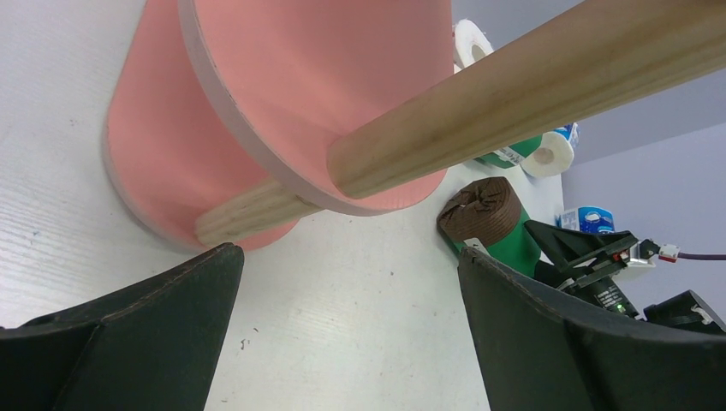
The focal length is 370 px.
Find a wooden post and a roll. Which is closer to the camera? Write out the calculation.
Wooden post: pixel (618, 49), depth ≈ 8.8 cm
Roll: pixel (550, 158), depth ≈ 75.0 cm
Depths: 8.8 < 75.0
Closer: wooden post
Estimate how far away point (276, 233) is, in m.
0.342
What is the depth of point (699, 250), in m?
0.732
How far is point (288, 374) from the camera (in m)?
0.338
